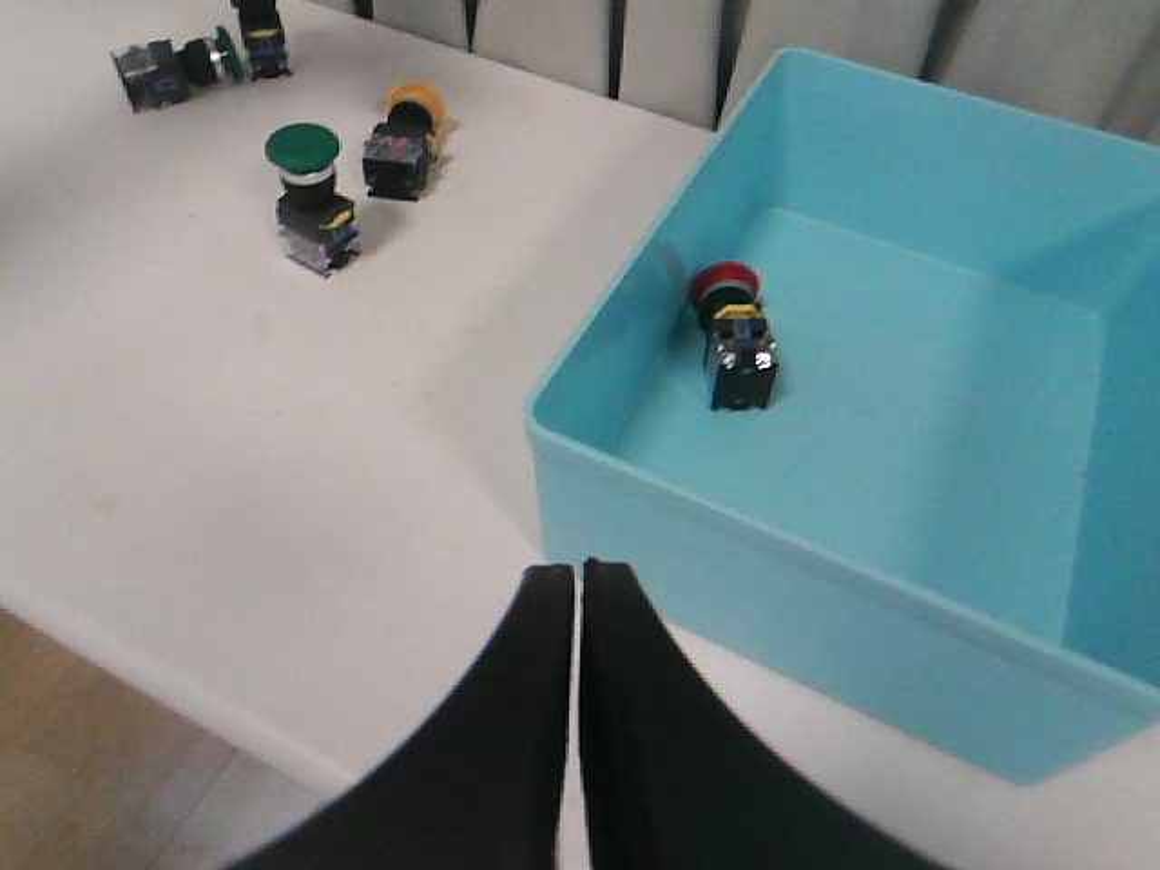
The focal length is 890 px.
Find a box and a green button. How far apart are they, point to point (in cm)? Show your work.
Box: at (925, 535), depth ≈ 43.4 cm
Green button: at (303, 149), depth ≈ 47.7 cm
Difference in the image plane ≈ 37.2 cm
Depth difference = 47.7 - 43.4 = 4.3 cm
Total distance = sqrt(difference in the image plane^2 + depth difference^2) = sqrt(37.2^2 + 4.3^2) = 37.4 cm
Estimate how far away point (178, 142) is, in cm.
59.6
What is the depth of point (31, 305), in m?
0.50
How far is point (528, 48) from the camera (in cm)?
67.2
